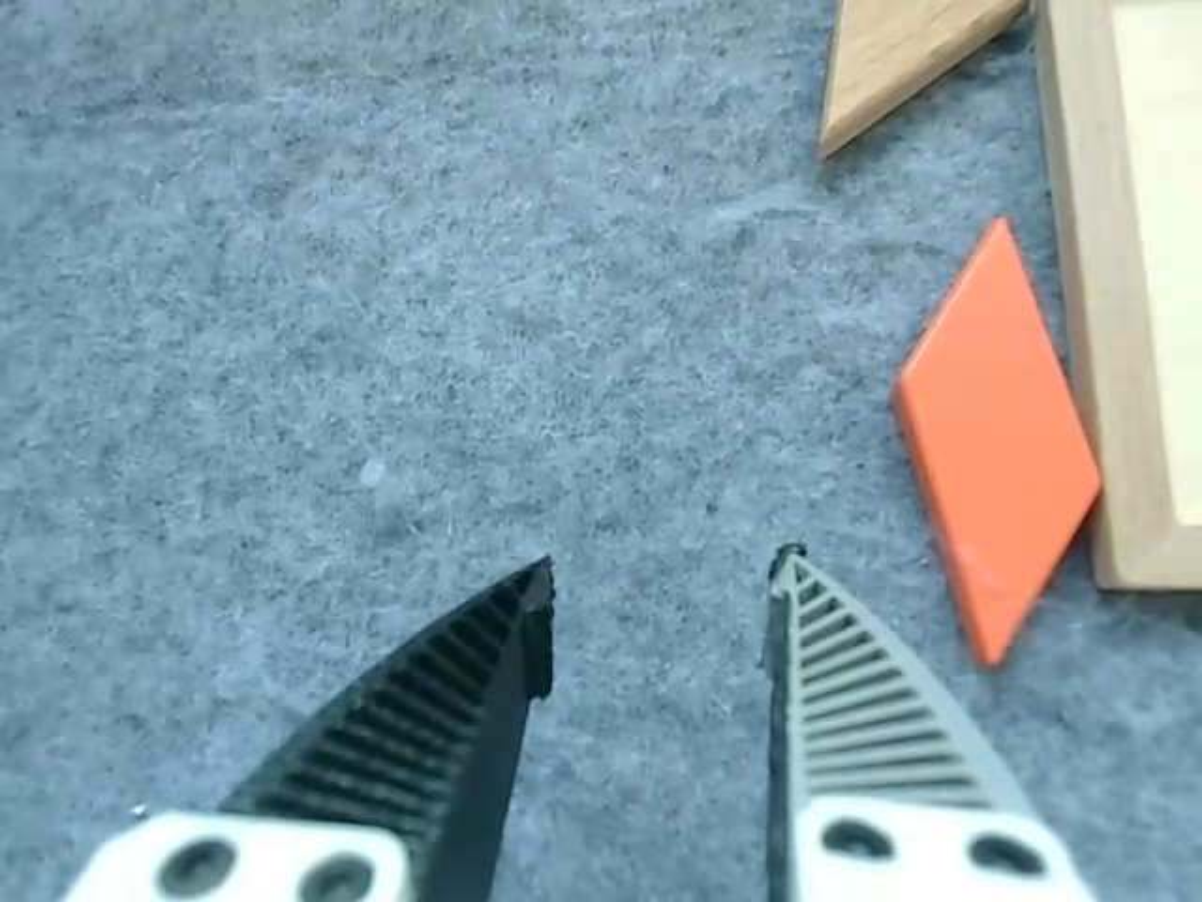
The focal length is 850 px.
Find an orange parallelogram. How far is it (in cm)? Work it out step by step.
Position in the image: (996, 442)
Edges: (914, 467), (1079, 416)
Apparent size = √((1079 - 914)² + (467 - 416)²) = 173 px
True size ≈ 2.6 cm
Depth = focal length × true size / apparent size = 850 × 2.6 / 173 = 12.8 cm
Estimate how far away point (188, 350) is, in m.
0.175
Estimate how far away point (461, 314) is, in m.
0.165
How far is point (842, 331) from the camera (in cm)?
15.2
